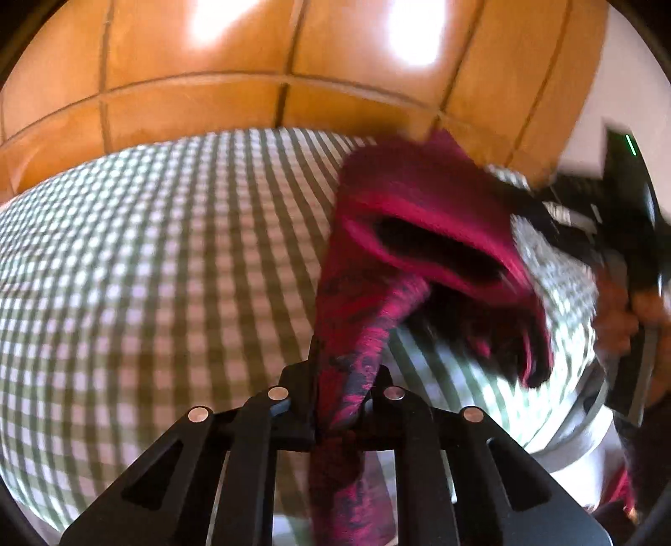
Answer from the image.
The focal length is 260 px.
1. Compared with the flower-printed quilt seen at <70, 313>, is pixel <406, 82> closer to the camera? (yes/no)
I don't see a flower-printed quilt.
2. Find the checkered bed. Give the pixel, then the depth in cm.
<147, 252>, 20.3 centimeters
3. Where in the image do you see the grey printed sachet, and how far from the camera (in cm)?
I can't spot any grey printed sachet.
